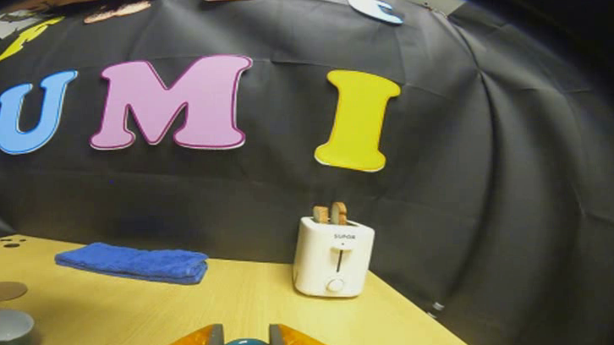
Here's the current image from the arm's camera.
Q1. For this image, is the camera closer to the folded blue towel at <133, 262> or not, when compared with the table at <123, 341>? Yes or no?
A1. no

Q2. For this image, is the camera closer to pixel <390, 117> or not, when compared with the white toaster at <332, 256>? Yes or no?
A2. no

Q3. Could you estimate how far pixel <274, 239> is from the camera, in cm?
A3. Roughly 62.6 cm.

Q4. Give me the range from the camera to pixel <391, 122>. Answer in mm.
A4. Estimated at 631 mm.

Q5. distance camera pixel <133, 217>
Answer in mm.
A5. I'd estimate 548 mm.

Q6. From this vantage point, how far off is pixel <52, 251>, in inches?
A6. I'd estimate 16.7 in.

